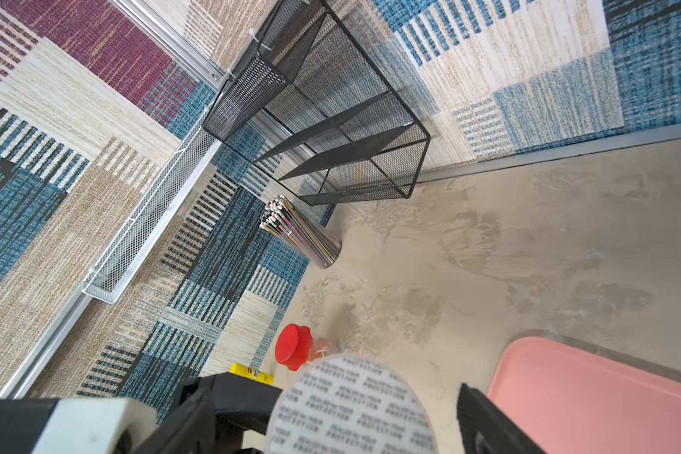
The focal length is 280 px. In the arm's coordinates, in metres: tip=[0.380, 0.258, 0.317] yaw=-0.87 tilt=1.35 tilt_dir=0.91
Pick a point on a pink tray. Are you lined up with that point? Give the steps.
Pink tray: pixel (630, 429)
Going straight down, the gripper lands at: (339, 409)
Offset right in the picture: about 0.068 m
Offset up in the picture: about 0.043 m, ignoring height (the point only appears below the landing spot because of the viewpoint)
Picture right, in the arm's axes = (cos(yaw), sin(yaw)) = (cos(-0.87), sin(-0.87)) = (0.645, -0.764)
Picture up, in the arm's axes = (-sin(yaw), cos(yaw)) = (0.764, 0.645)
Move = offset right * picture right + offset up * picture up = 0.068 * (0.645, -0.764) + 0.043 * (0.764, 0.645) = (0.077, -0.024) m
New position = tip + move = (0.380, 0.258) + (0.077, -0.024) = (0.457, 0.234) m
Distance to move = sqrt(0.077^2 + (-0.024)^2) = 0.081 m
Lined up (within 0.02 m)? 0.081 >= 0.02, so no
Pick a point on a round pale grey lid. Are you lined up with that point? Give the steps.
Round pale grey lid: pixel (351, 447)
Going straight down, the gripper lands at: (339, 409)
Offset right in the picture: about 0.009 m
Offset up in the picture: about -0.013 m
Picture right, in the arm's axes = (cos(yaw), sin(yaw)) = (cos(-0.87), sin(-0.87)) = (0.645, -0.764)
Picture up, in the arm's axes = (-sin(yaw), cos(yaw)) = (0.764, 0.645)
Move = offset right * picture right + offset up * picture up = 0.009 * (0.645, -0.764) + (-0.013) * (0.764, 0.645) = (-0.004, -0.015) m
New position = tip + move = (0.380, 0.258) + (-0.004, -0.015) = (0.376, 0.243) m
Distance to move = sqrt((-0.004)^2 + (-0.015)^2) = 0.016 m
Lined up (within 0.02 m)? 0.016 < 0.02, so yes
